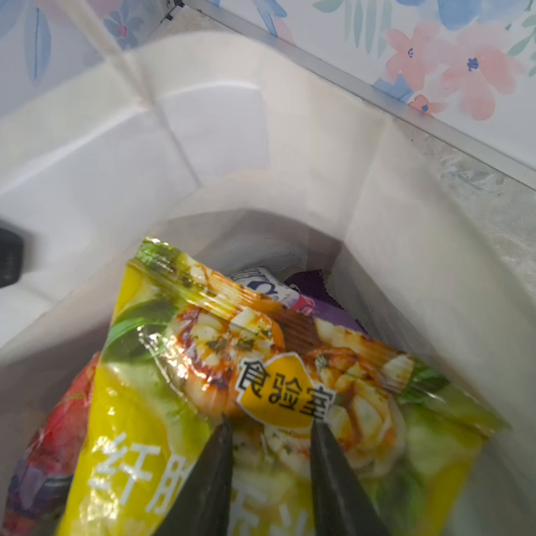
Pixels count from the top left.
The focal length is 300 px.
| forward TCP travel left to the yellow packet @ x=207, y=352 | 1.3 centimeters |
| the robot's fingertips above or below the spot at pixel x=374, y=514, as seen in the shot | above |
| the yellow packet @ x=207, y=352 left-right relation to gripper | left |
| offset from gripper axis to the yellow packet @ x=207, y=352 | left 1.9 centimeters; up 2.2 centimeters |
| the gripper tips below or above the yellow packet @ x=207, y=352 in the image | below |
